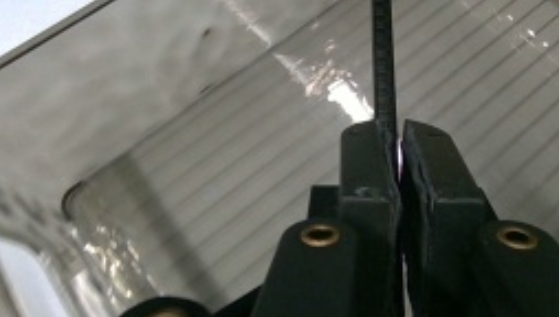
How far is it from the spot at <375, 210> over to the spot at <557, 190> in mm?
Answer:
144
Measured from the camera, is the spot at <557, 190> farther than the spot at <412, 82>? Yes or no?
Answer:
no
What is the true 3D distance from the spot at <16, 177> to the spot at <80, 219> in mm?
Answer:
34
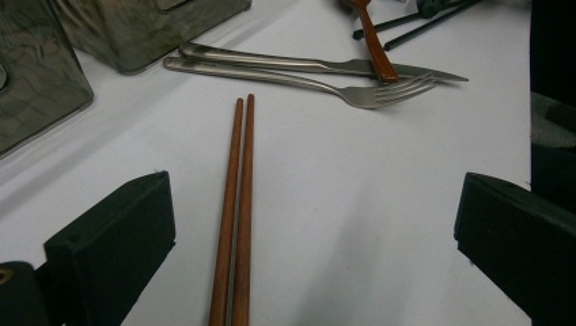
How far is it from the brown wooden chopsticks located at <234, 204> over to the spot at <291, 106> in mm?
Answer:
85
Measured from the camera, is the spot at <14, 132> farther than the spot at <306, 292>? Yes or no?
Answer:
yes
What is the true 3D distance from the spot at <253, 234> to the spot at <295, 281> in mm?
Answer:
30
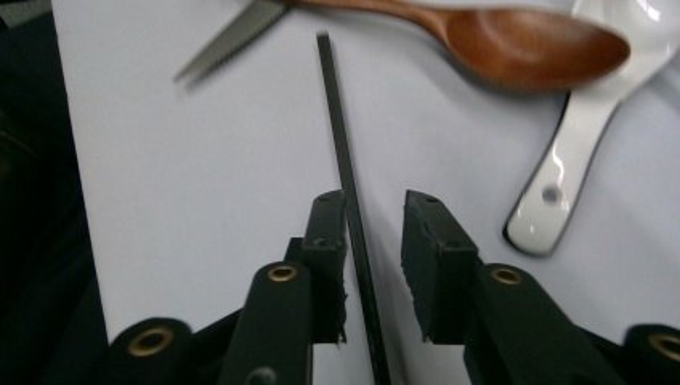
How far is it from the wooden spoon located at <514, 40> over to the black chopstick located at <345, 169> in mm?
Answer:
85
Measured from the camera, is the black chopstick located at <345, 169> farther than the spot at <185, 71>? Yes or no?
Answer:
no
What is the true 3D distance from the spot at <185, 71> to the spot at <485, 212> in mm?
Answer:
149
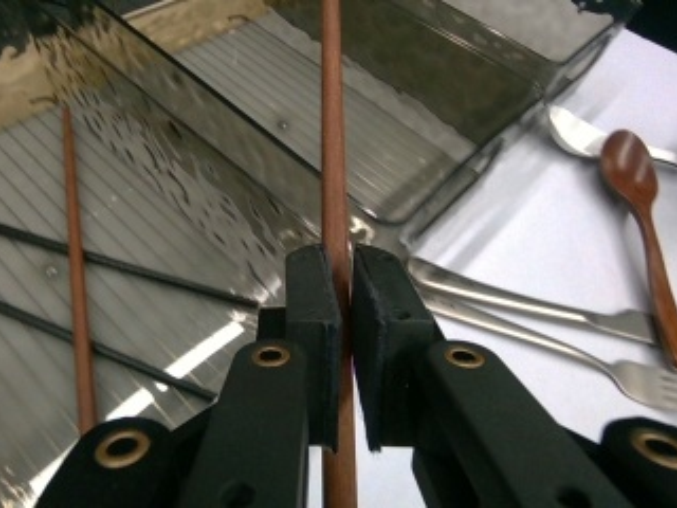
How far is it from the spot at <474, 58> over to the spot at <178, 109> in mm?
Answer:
194
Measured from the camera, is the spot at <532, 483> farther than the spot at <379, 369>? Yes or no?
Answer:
no
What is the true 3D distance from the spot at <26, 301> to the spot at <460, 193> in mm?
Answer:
245
